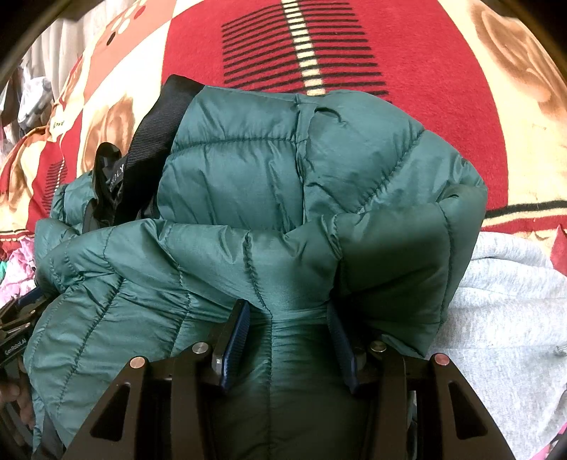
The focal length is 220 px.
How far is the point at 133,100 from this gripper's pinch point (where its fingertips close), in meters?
0.271

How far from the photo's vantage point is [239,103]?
0.098m

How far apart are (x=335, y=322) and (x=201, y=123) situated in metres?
0.125

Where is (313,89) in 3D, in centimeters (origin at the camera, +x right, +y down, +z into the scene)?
(1.8, -10.7, 11.5)

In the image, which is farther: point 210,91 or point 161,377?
point 210,91

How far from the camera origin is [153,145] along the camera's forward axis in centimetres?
11.4

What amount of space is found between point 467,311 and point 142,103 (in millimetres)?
325

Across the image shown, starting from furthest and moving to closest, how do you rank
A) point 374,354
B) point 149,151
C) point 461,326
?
point 149,151 > point 461,326 > point 374,354

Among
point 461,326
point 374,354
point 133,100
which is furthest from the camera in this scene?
point 133,100

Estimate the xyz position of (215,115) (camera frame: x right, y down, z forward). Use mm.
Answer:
(-39, -76, 101)

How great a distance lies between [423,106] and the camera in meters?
0.095

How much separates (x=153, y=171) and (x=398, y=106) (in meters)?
0.168

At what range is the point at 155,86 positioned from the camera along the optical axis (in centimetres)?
14.5

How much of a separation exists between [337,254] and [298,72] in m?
0.128

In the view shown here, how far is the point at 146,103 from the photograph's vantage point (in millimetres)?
152

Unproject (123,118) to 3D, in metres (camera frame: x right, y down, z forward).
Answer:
(-0.189, -0.155, 0.167)

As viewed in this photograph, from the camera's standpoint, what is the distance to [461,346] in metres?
0.089

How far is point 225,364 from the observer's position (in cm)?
6.5

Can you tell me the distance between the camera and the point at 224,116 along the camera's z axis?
10.0 cm

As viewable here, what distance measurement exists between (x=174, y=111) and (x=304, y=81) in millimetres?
89

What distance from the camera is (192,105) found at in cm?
10.5

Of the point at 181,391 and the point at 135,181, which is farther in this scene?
the point at 135,181

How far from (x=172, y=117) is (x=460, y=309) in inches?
8.39

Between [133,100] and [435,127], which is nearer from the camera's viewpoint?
[435,127]

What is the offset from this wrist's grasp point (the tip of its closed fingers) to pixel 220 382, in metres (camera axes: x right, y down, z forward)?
(-0.022, 0.006, -0.070)

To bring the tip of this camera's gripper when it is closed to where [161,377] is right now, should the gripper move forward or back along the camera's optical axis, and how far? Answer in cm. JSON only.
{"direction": "back", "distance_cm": 7.3}

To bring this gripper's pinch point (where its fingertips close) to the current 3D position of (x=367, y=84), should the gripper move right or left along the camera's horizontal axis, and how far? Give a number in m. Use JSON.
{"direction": "right", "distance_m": 0.052}
